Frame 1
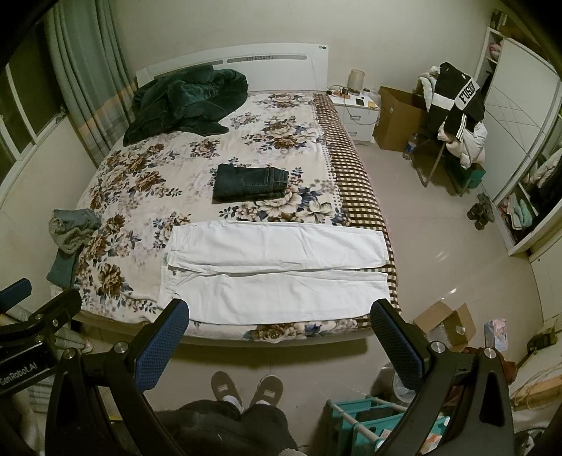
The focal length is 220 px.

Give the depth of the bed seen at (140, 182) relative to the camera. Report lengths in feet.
3 feet
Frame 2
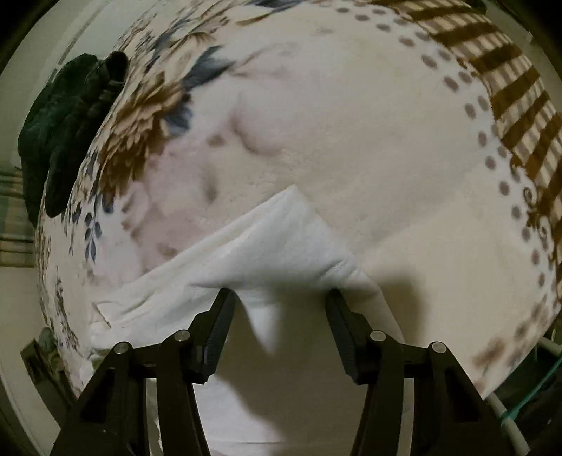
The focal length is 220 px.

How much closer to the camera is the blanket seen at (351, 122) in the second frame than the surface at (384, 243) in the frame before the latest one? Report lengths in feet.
2 feet
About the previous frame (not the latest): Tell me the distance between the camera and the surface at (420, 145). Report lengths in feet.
6 feet
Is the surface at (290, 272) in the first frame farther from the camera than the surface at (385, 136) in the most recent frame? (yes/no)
yes
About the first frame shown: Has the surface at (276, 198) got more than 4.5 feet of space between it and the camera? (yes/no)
no
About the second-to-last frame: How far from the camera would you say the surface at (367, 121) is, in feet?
6 feet
